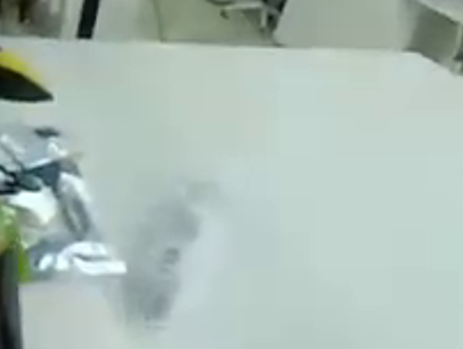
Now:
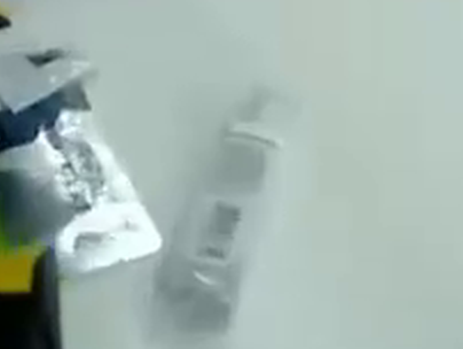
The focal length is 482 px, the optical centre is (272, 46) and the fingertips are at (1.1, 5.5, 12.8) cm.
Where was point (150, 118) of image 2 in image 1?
[122, 190]
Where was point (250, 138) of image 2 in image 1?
[194, 214]
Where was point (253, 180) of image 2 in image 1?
[192, 236]
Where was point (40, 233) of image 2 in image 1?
[45, 250]
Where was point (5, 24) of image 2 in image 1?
[47, 98]
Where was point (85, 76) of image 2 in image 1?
[76, 155]
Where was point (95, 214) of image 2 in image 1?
[83, 245]
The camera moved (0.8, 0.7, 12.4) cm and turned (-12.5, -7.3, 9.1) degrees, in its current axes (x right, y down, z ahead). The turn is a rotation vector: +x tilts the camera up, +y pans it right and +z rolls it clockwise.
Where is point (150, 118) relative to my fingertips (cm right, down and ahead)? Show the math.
Match in image 1: (122, 190)
Lens distortion: too large to triangulate
Depth ~ 25.1 cm
Right of the camera ~ -6.6 cm
Down from the camera ~ 3.9 cm
From the fingertips = (right, down, depth) - fingertips = (-6.6, 3.9, 25.1) - (1.1, 5.5, 12.8) = (-7.7, -1.6, 12.3) cm
Would closing now pinch that exact spot? no
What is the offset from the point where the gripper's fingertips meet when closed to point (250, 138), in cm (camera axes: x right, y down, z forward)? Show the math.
Match in image 1: (194, 214)
Lens distortion: too large to triangulate
Depth ~ 20.9 cm
Right of the camera = (x - centre x) * depth / focal length = (250 - 272) * 20.9 / 482 = -1.0 cm
Down from the camera = (y - centre y) * depth / focal length = (138 - 46) * 20.9 / 482 = 4.0 cm
From the fingertips = (right, down, depth) - fingertips = (-1.0, 4.0, 20.9) - (1.1, 5.5, 12.8) = (-2.1, -1.5, 8.1) cm
Would closing now pinch that exact spot? no
